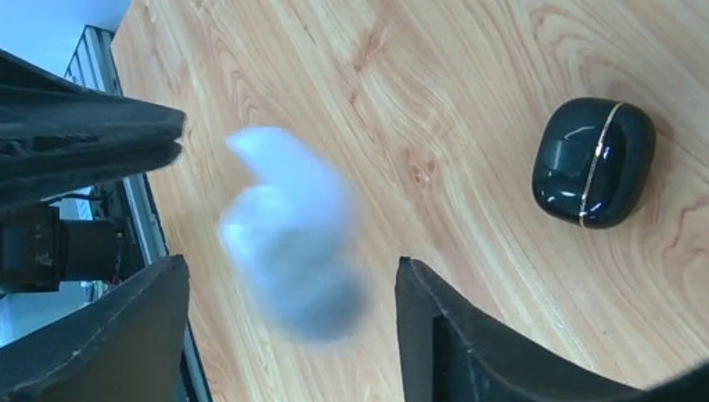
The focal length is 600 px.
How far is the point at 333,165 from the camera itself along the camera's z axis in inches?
15.48

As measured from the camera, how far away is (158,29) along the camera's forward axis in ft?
1.93

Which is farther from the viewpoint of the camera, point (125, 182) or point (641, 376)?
point (125, 182)

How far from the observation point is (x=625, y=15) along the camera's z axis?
0.27m

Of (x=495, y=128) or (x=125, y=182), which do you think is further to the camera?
(x=125, y=182)

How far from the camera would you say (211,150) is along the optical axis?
503 mm

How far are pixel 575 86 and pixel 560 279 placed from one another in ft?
0.29

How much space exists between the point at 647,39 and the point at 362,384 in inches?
9.40

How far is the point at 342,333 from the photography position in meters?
0.38

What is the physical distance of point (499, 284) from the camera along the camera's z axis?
0.30 metres

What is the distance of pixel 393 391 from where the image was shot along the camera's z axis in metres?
0.34

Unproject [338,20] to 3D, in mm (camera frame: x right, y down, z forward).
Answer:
(-11, -120, 396)

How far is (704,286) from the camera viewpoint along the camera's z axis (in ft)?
0.78

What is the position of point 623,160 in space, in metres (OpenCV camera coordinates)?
(0.106, -0.016, 0.242)

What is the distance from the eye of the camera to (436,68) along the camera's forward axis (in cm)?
33.6

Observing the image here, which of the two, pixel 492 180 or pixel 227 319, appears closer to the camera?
pixel 492 180

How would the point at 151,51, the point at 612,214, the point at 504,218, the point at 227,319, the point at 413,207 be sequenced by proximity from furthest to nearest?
the point at 151,51 → the point at 227,319 → the point at 413,207 → the point at 504,218 → the point at 612,214

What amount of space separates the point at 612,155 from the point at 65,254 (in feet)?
1.61

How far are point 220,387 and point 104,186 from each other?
0.930ft

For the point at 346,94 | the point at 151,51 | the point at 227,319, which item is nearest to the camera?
the point at 346,94

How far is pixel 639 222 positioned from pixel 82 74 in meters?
0.69

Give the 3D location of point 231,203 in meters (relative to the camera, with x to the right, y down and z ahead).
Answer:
(-0.099, 0.002, 0.474)

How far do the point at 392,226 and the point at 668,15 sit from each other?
0.17 metres
